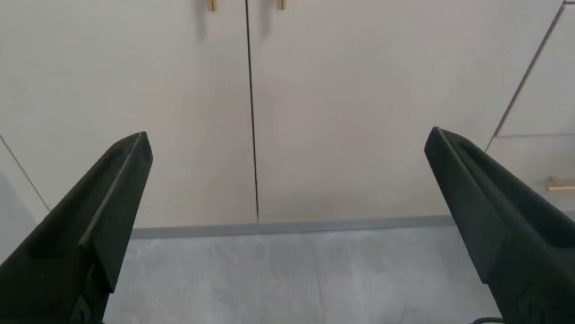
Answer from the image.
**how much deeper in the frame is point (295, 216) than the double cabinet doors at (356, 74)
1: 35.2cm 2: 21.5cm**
2

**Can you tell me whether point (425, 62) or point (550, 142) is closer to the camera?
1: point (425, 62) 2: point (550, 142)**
1

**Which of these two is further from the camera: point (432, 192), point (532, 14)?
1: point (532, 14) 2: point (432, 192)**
2

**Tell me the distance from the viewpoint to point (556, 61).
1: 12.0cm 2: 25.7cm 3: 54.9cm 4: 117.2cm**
3

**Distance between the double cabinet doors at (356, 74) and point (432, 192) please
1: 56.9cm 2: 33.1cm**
2

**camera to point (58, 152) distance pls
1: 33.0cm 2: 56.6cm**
2

